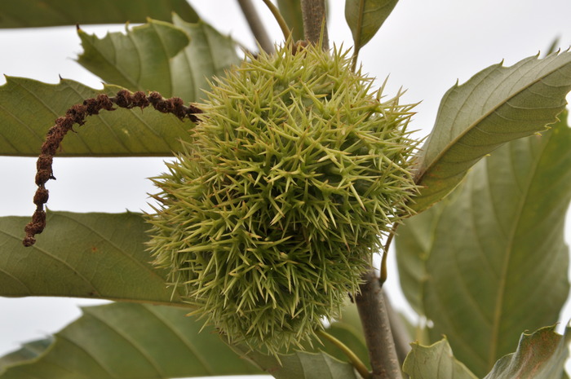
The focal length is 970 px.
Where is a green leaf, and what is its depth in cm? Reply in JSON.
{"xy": [161, 57], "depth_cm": 27.1}
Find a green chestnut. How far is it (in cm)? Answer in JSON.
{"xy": [282, 195], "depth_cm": 19.8}
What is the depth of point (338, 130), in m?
0.200
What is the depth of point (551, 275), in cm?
30.0
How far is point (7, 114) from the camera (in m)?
0.239
